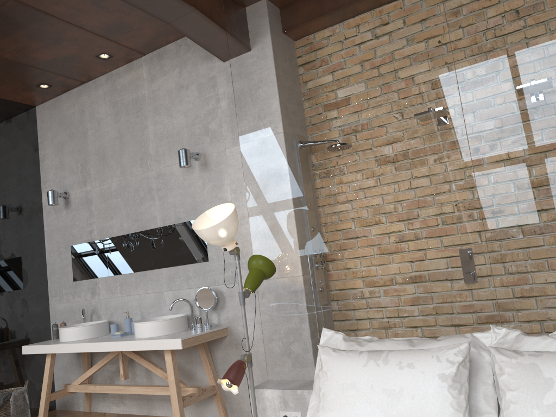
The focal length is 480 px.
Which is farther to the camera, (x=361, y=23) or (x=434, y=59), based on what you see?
(x=361, y=23)

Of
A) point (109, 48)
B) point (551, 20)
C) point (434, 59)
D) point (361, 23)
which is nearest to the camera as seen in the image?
point (551, 20)

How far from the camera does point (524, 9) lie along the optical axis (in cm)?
236

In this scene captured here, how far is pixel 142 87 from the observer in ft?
15.2

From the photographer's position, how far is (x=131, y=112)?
4.70 m

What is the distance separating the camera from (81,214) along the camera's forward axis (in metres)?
5.04

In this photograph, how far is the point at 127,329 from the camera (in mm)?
4341

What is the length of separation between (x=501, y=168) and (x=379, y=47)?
96cm

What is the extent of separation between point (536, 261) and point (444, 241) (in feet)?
1.42

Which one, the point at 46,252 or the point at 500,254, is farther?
the point at 46,252

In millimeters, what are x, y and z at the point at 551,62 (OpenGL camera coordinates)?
(1303, 697, -2294)

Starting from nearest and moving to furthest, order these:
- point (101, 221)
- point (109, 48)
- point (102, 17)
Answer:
1. point (102, 17)
2. point (109, 48)
3. point (101, 221)

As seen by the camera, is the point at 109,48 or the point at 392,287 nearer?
the point at 392,287

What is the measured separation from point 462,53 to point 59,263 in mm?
4495

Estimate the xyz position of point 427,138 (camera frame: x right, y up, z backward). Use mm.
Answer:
(800, 377, -2583)

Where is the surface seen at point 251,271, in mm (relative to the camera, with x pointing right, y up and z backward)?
(-159, -374, -2844)

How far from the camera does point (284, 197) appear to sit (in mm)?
3032

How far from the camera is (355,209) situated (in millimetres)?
2778

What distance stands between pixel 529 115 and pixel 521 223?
52 cm

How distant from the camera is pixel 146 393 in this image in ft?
13.3

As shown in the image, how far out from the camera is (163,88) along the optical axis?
14.7ft

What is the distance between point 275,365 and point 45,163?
3828 millimetres

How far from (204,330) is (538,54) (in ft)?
9.54
